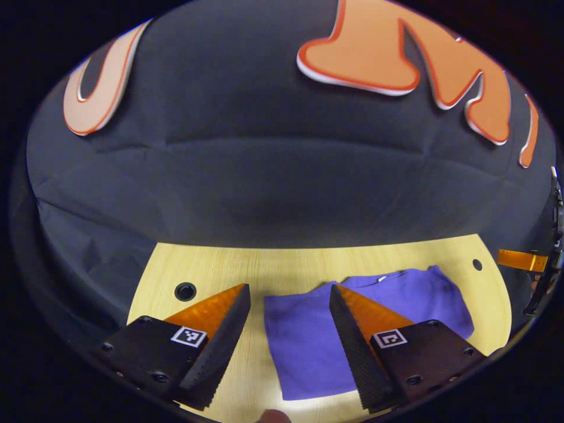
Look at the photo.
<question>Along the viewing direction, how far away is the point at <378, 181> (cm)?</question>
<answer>approx. 22 centimeters</answer>
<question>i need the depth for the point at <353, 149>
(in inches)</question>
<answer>approx. 7 inches</answer>
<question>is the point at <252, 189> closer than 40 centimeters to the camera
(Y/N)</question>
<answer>Y</answer>
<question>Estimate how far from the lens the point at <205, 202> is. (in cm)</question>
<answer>approx. 23 centimeters</answer>
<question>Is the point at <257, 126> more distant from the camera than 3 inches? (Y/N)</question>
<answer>Y</answer>
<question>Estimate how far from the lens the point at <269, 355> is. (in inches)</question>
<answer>approx. 8 inches</answer>
